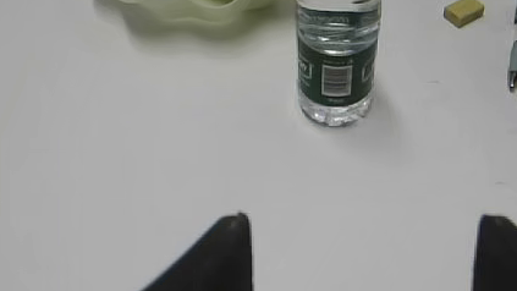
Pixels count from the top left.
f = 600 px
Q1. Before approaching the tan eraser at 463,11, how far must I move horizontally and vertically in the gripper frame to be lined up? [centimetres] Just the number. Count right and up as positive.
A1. 9.7, -4.7

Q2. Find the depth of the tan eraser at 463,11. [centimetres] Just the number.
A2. 53.8

